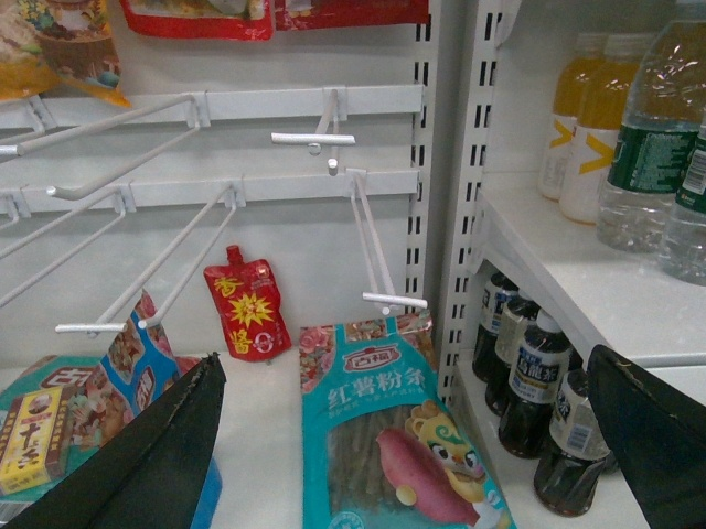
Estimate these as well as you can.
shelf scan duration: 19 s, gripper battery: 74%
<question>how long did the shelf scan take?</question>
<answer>The shelf scan took 19 s.</answer>
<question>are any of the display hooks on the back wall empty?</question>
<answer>yes, several are</answer>
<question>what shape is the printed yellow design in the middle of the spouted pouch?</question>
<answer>a spiky starburst</answer>
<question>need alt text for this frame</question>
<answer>A gripper reaches toward white store shelves holding packaged foods and bottled drinks.</answer>
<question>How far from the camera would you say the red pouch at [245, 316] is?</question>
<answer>The depth is 62.7 centimetres.</answer>
